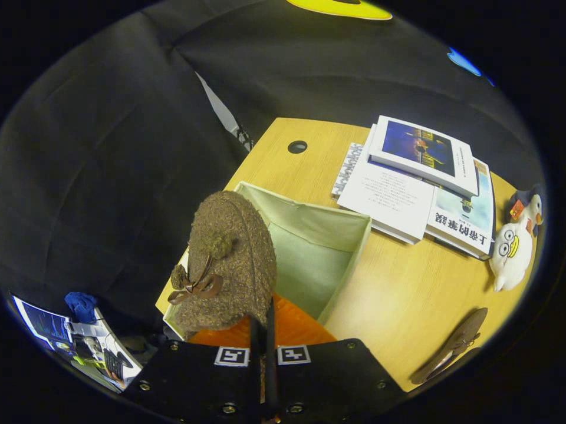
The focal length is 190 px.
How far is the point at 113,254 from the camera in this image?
1.821 feet

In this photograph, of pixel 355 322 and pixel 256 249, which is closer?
pixel 256 249

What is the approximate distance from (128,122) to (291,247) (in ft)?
2.33

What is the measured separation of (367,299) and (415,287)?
0.341ft

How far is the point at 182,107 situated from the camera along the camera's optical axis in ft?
1.93

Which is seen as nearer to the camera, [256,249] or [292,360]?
[292,360]

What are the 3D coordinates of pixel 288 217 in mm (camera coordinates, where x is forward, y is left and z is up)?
(320, -9, -9)

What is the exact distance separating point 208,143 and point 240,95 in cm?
29.8

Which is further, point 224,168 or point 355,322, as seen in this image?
point 224,168

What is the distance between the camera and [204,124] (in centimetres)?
72.0

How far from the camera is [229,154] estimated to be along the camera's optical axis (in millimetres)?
920

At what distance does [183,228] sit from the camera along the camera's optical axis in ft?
2.81

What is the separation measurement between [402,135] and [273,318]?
0.44 m

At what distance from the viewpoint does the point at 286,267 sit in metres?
0.37

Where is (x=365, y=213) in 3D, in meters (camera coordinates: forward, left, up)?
(0.308, -0.140, -0.002)

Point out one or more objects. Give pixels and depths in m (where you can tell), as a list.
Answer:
- open pale-green storage box (345, 252): 0.344 m
- blue cloth (81, 305)
- wooden table (410, 305): 0.263 m
- white plush duck (514, 247)
- brown fuzzy shoe (228, 265): 0.114 m

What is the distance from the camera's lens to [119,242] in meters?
0.58

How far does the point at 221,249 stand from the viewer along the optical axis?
0.12 metres
